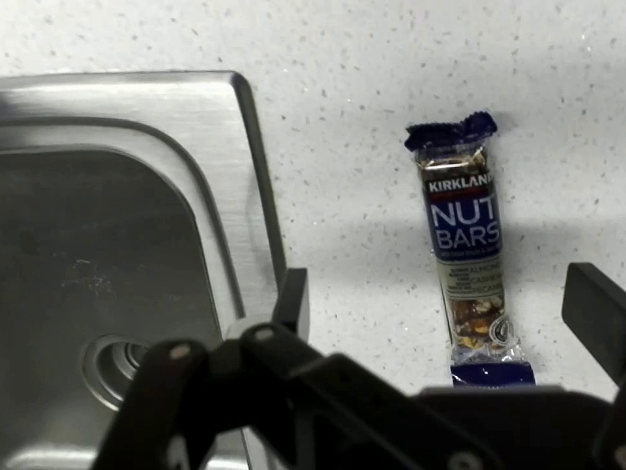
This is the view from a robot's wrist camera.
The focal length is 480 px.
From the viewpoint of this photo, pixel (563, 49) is 204 millimetres away.
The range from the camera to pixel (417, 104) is 224 millimetres.
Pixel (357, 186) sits 246 millimetres from the camera.
